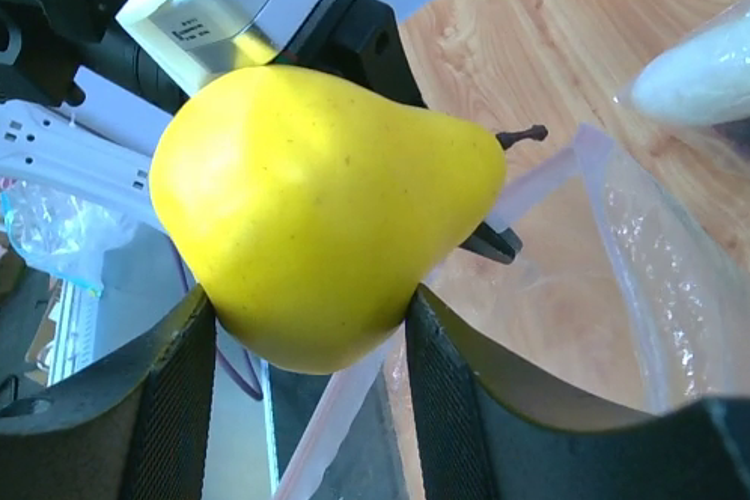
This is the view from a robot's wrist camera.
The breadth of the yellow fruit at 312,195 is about 6.2cm.
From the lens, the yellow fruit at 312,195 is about 11.1cm away.
